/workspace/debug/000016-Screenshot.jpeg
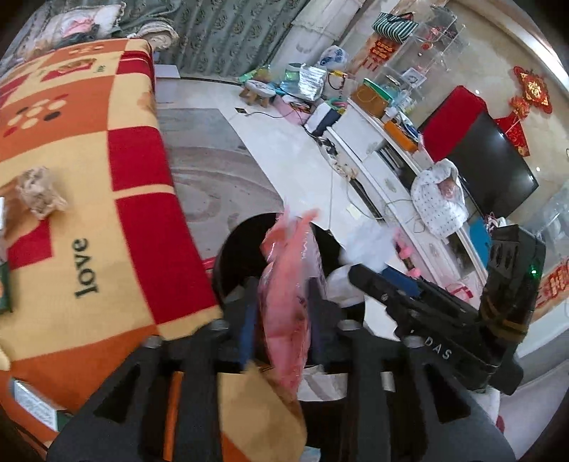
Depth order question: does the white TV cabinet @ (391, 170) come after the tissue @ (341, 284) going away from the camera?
yes

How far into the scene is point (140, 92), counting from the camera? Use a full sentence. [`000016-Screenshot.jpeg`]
From the look of it, point (140, 92) is 29 cm from the camera.

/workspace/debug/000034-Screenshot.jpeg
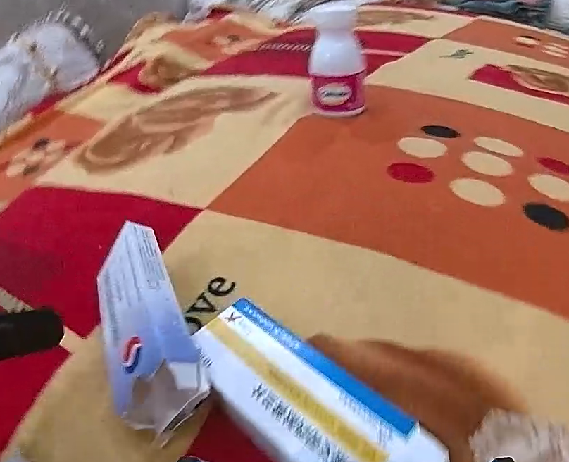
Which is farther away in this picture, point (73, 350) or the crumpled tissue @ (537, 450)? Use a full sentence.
Of point (73, 350) and the crumpled tissue @ (537, 450), the one with the larger depth is point (73, 350).

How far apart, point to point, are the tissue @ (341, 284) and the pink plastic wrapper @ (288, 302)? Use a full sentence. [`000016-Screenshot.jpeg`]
The estimated distance from the pink plastic wrapper @ (288, 302) to the tissue @ (341, 284) is 9 cm.

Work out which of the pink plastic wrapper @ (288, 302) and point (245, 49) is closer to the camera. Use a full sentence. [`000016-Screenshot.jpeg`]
Looking at the pink plastic wrapper @ (288, 302) and point (245, 49), the camera sits closer to the pink plastic wrapper @ (288, 302).

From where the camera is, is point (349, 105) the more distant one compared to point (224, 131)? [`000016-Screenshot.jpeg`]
yes

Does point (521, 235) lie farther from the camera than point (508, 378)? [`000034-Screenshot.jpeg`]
yes

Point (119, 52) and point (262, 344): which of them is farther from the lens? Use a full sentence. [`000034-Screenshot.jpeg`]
Checking point (119, 52) against point (262, 344), the farther from the camera turns out to be point (119, 52).

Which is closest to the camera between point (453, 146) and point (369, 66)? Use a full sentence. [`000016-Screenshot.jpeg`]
Between point (369, 66) and point (453, 146), the nearer to the camera turns out to be point (453, 146).

